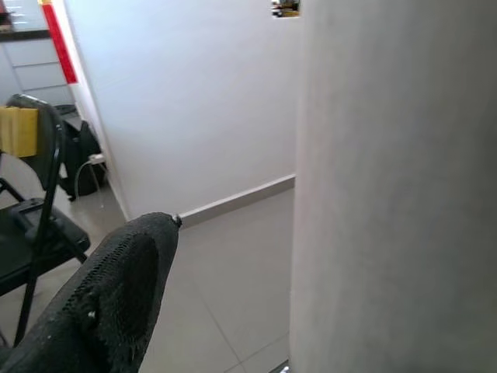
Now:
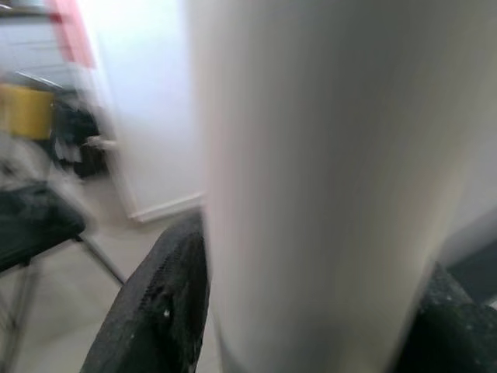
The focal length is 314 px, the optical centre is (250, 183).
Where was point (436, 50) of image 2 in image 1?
out of view
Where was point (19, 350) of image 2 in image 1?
out of view
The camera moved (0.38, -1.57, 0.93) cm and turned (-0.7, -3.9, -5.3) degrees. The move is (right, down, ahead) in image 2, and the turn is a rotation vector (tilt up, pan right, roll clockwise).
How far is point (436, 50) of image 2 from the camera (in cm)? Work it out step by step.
Match in image 1: out of view, so can't triangulate
Depth by eye ≈ 4.9 cm
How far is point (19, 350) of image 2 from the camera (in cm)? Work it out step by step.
Match in image 1: out of view, so can't triangulate
Depth by eye ≈ 93.2 cm
